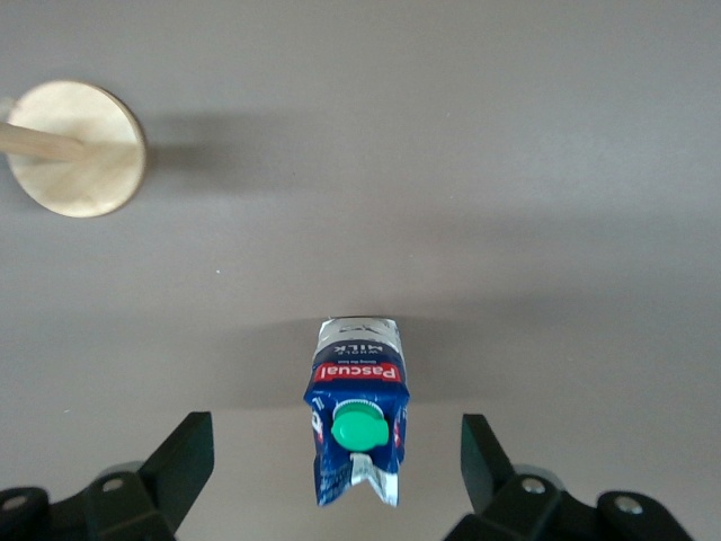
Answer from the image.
1. i need the depth for point (303,360)
18.1 in
2. i need the depth for point (141,46)
15.9 in
3. i need the depth for point (357,61)
16.2 in
4. i need the depth for point (229,242)
17.2 in
